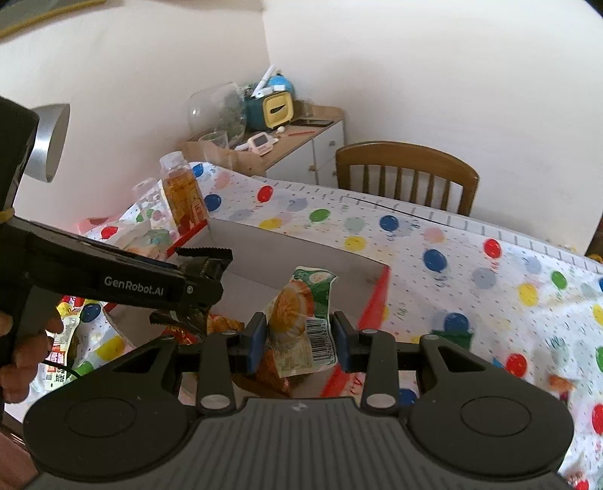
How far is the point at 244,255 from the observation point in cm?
41.1

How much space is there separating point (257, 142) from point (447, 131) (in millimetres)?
728

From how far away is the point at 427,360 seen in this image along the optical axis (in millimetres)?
73

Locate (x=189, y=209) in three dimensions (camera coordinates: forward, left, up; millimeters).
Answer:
(485, 197, 77)

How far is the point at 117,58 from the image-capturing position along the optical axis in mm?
531

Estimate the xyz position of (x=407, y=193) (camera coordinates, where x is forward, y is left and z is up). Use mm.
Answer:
(846, -351, 188)

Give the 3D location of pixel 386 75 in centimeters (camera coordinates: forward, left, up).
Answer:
(90.0, -33.8, 67.9)

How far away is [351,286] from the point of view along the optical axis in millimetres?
329

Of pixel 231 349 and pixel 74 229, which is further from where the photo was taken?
pixel 74 229

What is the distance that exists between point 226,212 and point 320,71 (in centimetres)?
81.9

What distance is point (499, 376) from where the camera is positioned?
0.056 m

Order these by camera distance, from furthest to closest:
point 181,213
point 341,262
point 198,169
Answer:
point 198,169 → point 181,213 → point 341,262

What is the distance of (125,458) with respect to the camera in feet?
0.110

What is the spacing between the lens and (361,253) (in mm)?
459

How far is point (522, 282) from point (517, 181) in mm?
785

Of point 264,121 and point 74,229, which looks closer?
point 74,229

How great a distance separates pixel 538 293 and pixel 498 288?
82 mm

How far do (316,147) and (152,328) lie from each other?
0.814 metres

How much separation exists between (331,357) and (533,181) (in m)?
1.196

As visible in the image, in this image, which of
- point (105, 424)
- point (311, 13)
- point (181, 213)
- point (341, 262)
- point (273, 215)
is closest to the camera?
point (105, 424)

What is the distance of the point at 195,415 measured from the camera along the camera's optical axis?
0.052 meters

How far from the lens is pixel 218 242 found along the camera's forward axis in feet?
1.389

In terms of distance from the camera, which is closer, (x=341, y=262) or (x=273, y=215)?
(x=341, y=262)
